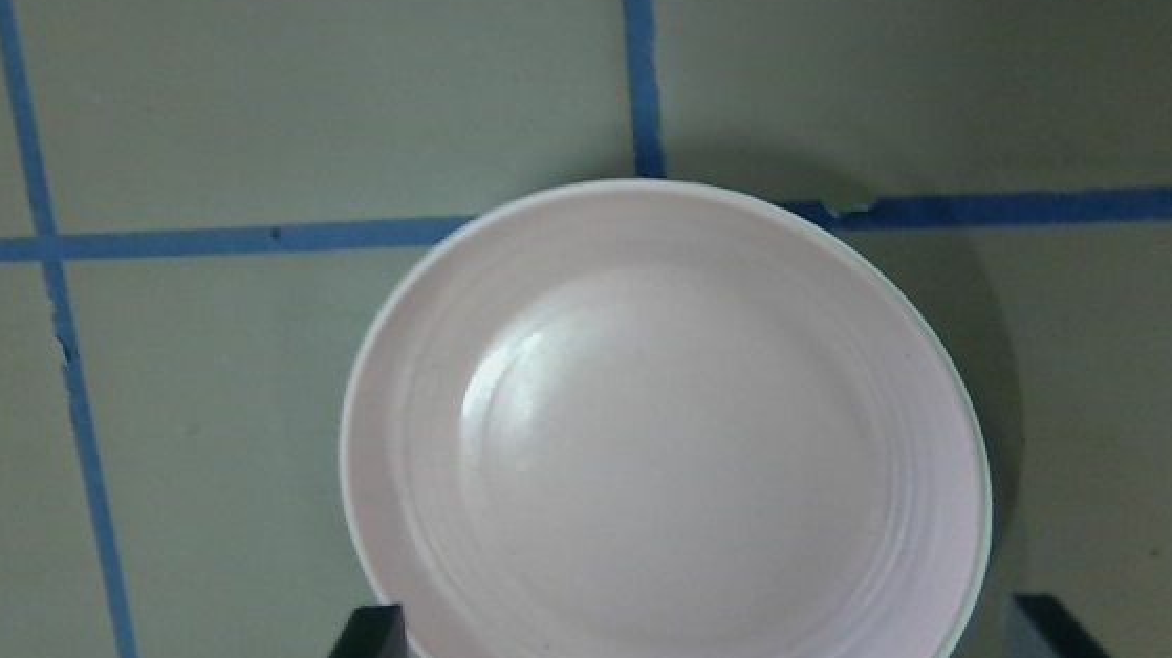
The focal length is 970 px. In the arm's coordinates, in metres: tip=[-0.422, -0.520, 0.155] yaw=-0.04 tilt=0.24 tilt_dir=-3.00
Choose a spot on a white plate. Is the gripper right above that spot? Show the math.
White plate: pixel (665, 478)
Spot straight below the gripper: (777, 374)
Offset right in the picture ~ -0.037 m
Offset up in the picture ~ -0.039 m
Picture right, in the arm's axes = (cos(yaw), sin(yaw)) = (cos(-0.04), sin(-0.04)) = (0.999, -0.040)
Picture up, in the arm's axes = (-sin(yaw), cos(yaw)) = (0.040, 0.999)
Move = offset right * picture right + offset up * picture up = -0.037 * (0.999, -0.040) + (-0.039) * (0.040, 0.999) = (-0.039, -0.037) m
New position = tip + move = (-0.422, -0.520) + (-0.039, -0.037) = (-0.461, -0.557) m
Distance to move = sqrt((-0.039)**2 + (-0.037)**2) = 0.054 m
Lined up (within 0.02 m)? 0.054 >= 0.02, so no
